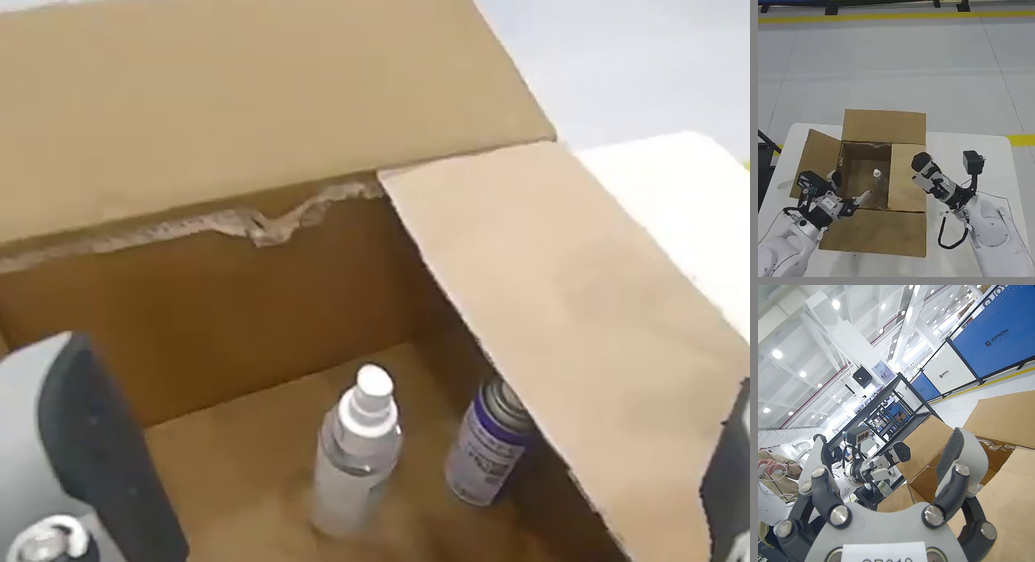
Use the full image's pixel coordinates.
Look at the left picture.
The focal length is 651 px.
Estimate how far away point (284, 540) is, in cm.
36.1
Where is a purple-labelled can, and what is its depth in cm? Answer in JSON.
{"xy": [493, 450], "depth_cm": 34.2}
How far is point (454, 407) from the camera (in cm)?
43.3
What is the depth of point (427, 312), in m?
0.447
